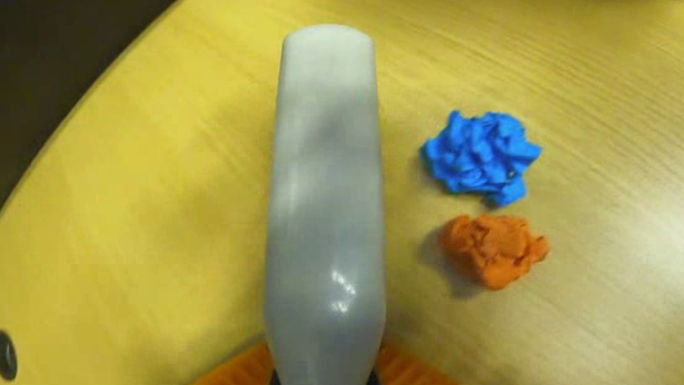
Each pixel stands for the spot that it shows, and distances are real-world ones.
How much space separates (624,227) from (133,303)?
0.229 meters

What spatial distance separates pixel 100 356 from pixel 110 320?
2.7 cm

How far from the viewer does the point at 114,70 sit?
0.780 feet

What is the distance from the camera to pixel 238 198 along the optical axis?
179 millimetres

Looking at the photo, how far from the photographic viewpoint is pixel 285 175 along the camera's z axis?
4.72 inches

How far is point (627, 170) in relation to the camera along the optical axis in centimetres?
13.4

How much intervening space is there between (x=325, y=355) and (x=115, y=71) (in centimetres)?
25.4

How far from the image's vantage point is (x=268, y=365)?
0.124m

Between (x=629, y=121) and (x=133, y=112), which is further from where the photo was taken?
(x=133, y=112)

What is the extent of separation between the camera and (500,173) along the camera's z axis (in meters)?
0.138

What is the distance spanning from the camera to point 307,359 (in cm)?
10.3

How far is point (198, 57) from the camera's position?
0.216m

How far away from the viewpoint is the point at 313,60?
5.15 inches

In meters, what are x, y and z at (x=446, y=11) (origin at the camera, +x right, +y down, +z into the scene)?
(0.055, -0.103, 0.179)

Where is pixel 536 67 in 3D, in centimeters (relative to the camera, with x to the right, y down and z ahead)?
(8.9, -6.2, 15.7)

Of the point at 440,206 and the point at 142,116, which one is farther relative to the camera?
the point at 142,116

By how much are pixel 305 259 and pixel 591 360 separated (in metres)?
0.120

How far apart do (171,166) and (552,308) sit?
7.64 inches

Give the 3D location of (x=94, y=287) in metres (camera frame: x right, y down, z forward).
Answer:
(-0.139, 0.064, 0.189)

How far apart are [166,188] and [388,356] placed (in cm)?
14.3

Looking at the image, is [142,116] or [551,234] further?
[142,116]
